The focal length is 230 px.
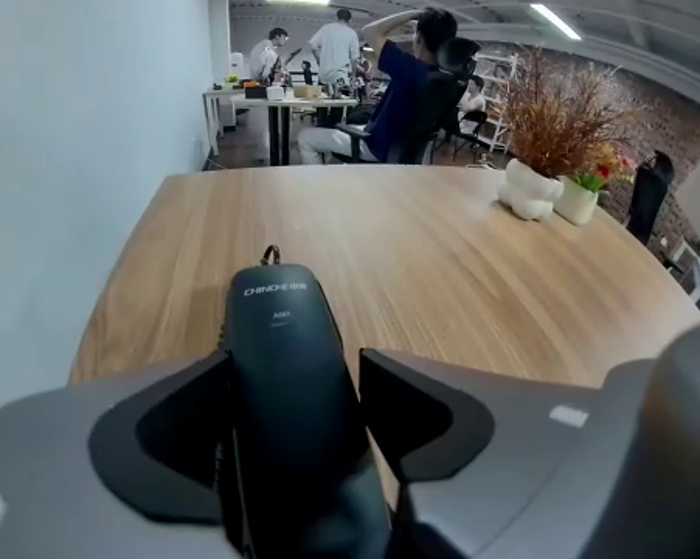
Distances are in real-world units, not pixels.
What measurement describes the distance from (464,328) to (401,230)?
133 millimetres

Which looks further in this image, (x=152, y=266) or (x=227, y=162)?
(x=227, y=162)

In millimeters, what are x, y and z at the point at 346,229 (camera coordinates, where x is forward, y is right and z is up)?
(267, -3, 58)

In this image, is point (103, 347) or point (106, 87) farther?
point (106, 87)

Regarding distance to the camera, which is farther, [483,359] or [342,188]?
[342,188]

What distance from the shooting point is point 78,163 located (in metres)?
0.313

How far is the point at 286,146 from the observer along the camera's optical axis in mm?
1864

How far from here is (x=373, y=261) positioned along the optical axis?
0.778 ft

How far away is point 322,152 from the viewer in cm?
145.6

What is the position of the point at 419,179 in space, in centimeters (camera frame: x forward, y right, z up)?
(40.4, 13.2, 17.6)

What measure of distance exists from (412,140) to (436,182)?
0.838 metres

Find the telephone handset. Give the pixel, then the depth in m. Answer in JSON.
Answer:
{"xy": [275, 312], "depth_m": 0.110}

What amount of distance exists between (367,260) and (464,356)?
12.1 cm

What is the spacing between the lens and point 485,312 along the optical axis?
0.713 feet

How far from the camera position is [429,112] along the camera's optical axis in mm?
963

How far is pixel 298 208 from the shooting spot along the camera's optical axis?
11.00 inches

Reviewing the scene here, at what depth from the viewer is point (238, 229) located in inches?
9.28

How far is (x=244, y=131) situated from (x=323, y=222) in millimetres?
3967
